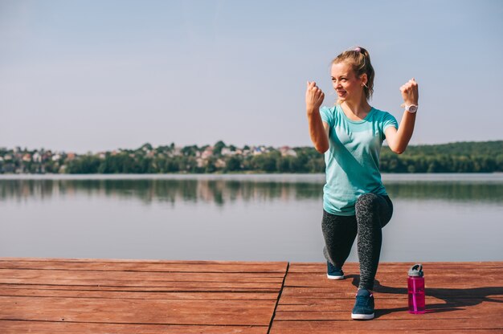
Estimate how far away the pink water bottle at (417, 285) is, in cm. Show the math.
Edges: (415, 264), (417, 313)
Physical span: about 23.6 cm
Span in pixels = sqrt((417 - 415)^2 + (313 - 264)^2) = 49 px
Focal length: about 570 px
Depth = focal length * physical span / span in pixels = 570 * 23.6 / 49 = 274.5 cm
